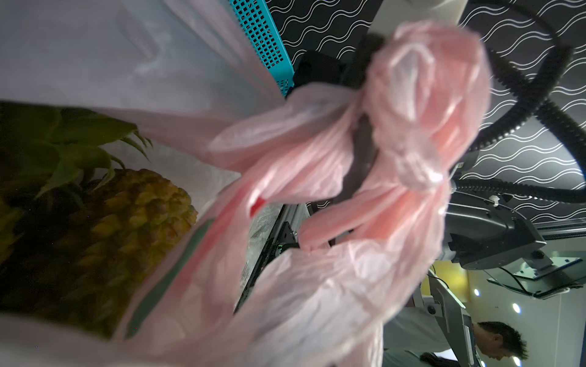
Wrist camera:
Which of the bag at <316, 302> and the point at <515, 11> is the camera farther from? the point at <515, 11>
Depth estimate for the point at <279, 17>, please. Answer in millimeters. roughly 565 mm
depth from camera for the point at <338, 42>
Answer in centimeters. roughly 54.9 cm
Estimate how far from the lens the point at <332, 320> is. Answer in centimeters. roughly 7.7 cm
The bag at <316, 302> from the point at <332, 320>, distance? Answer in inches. roughly 0.3 in
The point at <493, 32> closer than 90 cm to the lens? yes
